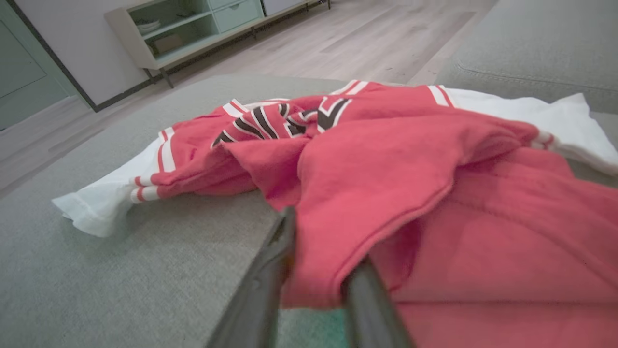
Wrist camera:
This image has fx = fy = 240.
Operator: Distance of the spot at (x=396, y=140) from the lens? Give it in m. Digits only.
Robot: 0.101
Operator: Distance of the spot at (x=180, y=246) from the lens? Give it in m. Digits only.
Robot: 0.157
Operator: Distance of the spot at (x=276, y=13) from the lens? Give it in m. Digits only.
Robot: 2.026
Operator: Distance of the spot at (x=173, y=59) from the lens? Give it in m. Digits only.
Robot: 1.621
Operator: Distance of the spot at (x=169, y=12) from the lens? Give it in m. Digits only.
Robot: 1.636
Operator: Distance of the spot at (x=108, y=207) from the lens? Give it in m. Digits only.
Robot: 0.163
